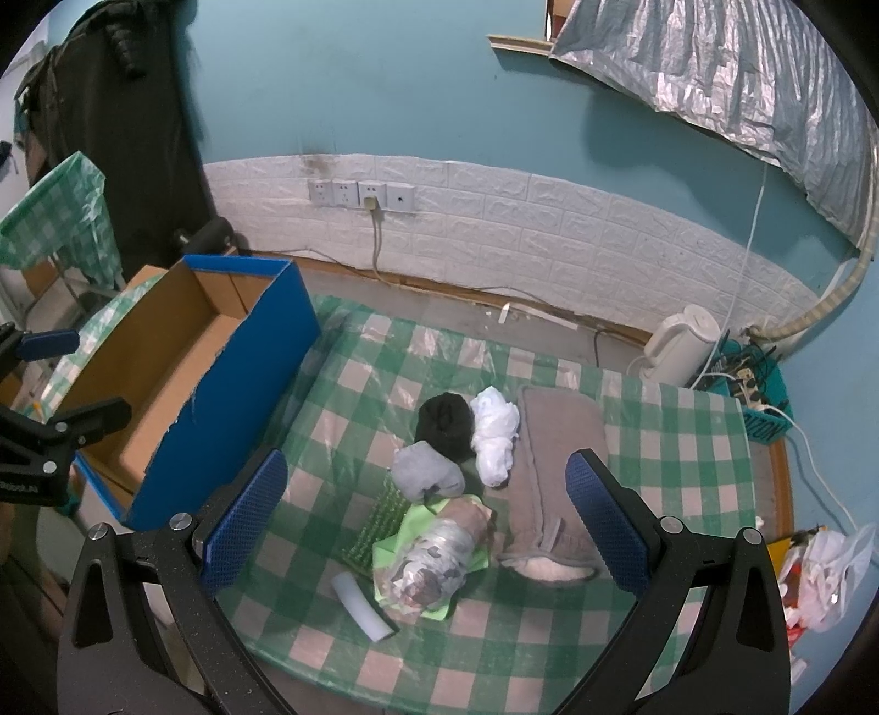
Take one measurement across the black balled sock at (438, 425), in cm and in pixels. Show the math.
Physical size ≈ 5.2 cm
Edge pixels: (416, 422), (473, 431)
Size in pixels = √((473 - 416)² + (431 - 422)²) = 58 px
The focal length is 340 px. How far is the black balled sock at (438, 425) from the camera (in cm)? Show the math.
Distance = focal length · physical size / size in pixels = 340 · 5.2 / 58 = 30.5 cm
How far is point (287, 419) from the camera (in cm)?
32.6
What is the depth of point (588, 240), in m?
0.733
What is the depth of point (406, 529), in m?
0.262
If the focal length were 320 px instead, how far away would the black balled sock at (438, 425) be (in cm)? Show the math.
Distance = focal length · physical size / size in pixels = 320 · 5.2 / 58 = 28.7 cm
